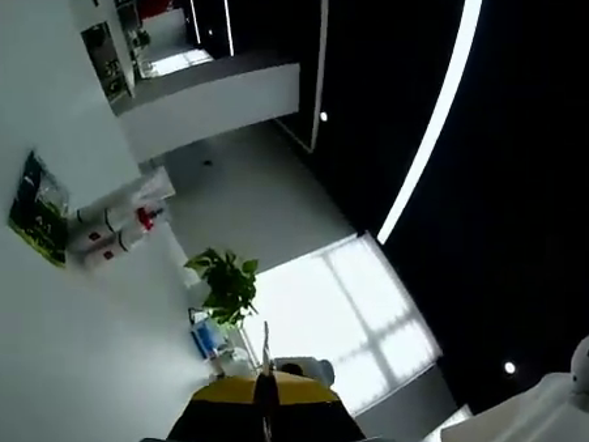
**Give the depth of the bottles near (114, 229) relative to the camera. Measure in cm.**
32.4 cm

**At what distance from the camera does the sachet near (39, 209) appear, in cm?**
23.8 cm

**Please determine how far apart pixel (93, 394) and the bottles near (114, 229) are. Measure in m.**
0.223 m

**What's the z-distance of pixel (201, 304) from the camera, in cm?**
114.7 cm

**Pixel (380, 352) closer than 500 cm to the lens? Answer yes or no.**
Yes

